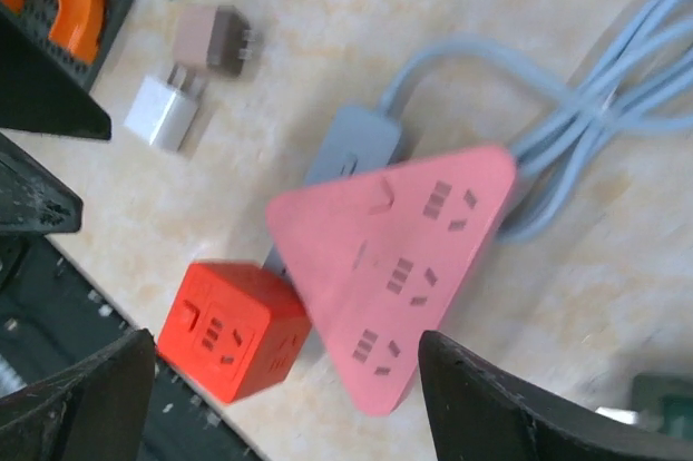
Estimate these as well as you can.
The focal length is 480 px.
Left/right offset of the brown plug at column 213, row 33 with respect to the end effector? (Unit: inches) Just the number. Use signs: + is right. -2.2
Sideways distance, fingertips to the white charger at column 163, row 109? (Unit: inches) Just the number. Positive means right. -3.7
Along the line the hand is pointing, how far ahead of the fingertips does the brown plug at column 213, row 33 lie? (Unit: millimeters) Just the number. 252
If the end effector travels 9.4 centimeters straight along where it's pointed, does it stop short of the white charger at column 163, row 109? yes
